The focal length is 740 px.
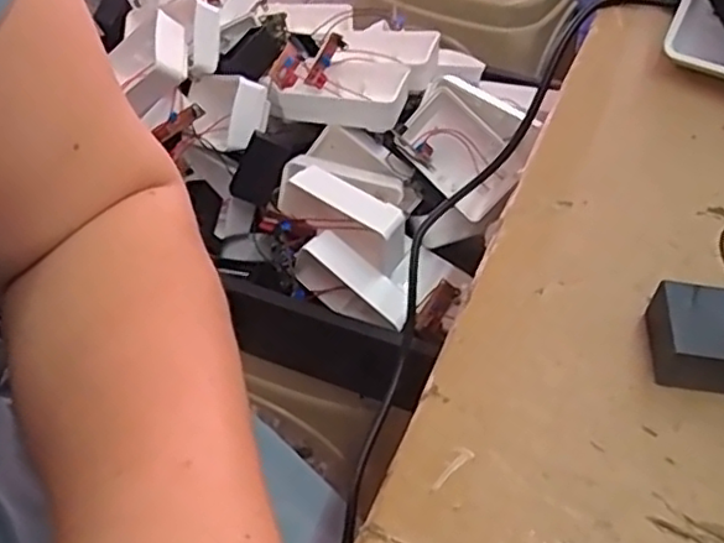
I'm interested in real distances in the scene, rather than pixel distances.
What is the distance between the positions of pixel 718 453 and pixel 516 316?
71 mm

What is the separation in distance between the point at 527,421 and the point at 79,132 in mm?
162

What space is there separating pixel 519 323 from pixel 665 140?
0.404 ft

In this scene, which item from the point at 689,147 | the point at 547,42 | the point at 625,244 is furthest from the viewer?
the point at 547,42

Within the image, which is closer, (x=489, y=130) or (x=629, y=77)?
(x=629, y=77)

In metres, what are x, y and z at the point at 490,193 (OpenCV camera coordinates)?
(0.095, -0.058, 0.547)

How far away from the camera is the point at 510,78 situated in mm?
693

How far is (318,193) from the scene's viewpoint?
0.509m

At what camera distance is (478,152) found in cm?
53.5

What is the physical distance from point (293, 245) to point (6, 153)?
35.1 cm

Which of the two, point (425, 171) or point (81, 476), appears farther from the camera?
point (425, 171)

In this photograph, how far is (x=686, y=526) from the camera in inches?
8.01

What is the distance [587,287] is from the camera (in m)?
0.257

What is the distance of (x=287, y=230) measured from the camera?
0.556 meters

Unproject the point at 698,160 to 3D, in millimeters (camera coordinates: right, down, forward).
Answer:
(136, -45, 300)

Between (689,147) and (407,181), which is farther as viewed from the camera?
(407,181)

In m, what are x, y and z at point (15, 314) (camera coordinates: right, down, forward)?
(-0.113, 0.014, 0.241)

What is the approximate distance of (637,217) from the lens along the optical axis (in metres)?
0.280

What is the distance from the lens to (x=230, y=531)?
0.169 metres

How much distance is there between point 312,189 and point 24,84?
0.311 meters

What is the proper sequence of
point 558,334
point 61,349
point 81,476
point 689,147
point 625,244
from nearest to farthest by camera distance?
point 81,476
point 61,349
point 558,334
point 625,244
point 689,147

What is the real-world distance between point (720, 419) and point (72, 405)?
0.617ft

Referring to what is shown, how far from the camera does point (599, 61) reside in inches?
13.98
